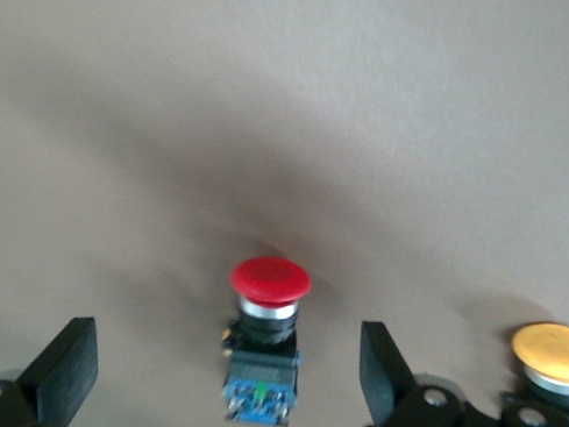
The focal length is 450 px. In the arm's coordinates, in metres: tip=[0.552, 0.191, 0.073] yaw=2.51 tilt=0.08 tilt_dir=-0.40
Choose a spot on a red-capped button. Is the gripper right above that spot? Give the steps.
Red-capped button: pixel (271, 282)
Going straight down, the gripper lands at: (247, 275)
Gap right in the picture ≈ 0.012 m
Gap up in the picture ≈ -0.003 m
Picture right, in the arm's axes = (cos(yaw), sin(yaw)) = (cos(2.51), sin(2.51)) = (-0.807, 0.590)
Picture up, in the arm's axes = (-sin(yaw), cos(yaw)) = (-0.590, -0.807)
Move = gap right · picture right + gap up · picture up = 0.012 · (-0.807, 0.590) + (-0.003) · (-0.590, -0.807) = (-0.008, 0.010) m
Goal = tip + move = (0.552, 0.191) + (-0.008, 0.010) = (0.544, 0.201) m
Distance to move = √((-0.008)² + 0.010²) = 0.013 m
Lined up (within 0.02 m)? 0.013 < 0.02, so yes
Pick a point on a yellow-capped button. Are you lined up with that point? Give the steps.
Yellow-capped button: pixel (563, 353)
Going straight down, the gripper lands at: (247, 275)
Gap right in the picture ≈ 0.152 m
Gap up in the picture ≈ -0.036 m
Picture right, in the arm's axes = (cos(yaw), sin(yaw)) = (cos(2.51), sin(2.51)) = (-0.807, 0.590)
Picture up, in the arm's axes = (-sin(yaw), cos(yaw)) = (-0.590, -0.807)
Move = gap right · picture right + gap up · picture up = 0.152 · (-0.807, 0.590) + (-0.036) · (-0.590, -0.807) = (-0.101, 0.119) m
Goal = tip + move = (0.552, 0.191) + (-0.101, 0.119) = (0.451, 0.310) m
Distance to move = √((-0.101)² + 0.119²) = 0.156 m
Lined up (within 0.02 m)? 0.156 ≥ 0.02, so no
